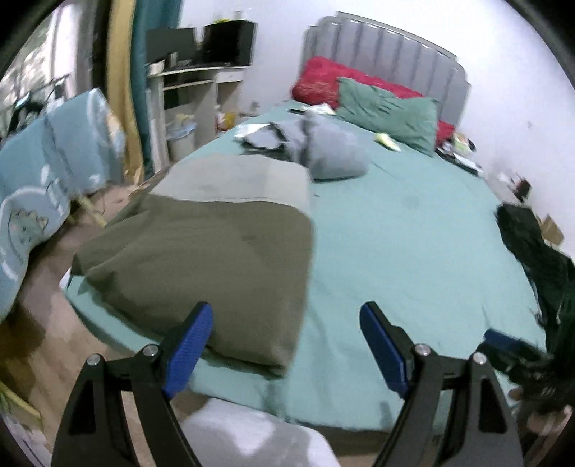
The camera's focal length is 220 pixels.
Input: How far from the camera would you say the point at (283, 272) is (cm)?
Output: 24.3
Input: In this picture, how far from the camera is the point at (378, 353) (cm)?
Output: 8.2
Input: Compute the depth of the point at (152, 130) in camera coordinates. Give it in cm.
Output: 114.0
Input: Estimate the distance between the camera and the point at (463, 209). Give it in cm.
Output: 63.8
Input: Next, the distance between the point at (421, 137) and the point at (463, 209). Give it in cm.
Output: 63.8
